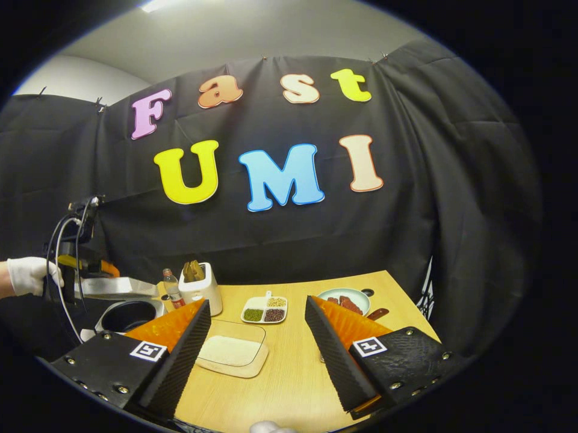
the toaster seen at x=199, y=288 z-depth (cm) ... 53.2
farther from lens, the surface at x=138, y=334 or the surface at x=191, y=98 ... surface at x=191, y=98
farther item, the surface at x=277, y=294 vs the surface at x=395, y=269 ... surface at x=395, y=269
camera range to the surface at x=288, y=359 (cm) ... 37.3
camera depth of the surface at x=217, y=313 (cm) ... 57.4
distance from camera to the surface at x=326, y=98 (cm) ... 80.9
